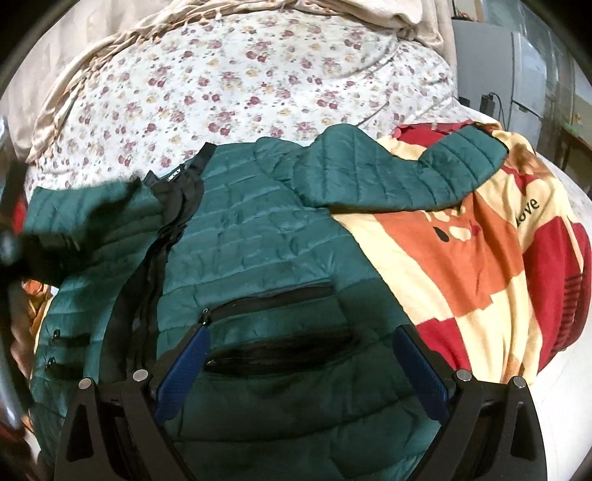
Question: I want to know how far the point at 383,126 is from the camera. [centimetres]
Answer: 46.6 centimetres.

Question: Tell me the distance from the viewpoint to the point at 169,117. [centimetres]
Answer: 39.3 centimetres.

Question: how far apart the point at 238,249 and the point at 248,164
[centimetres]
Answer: 20.7 centimetres.

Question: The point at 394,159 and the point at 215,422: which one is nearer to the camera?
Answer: The point at 215,422.

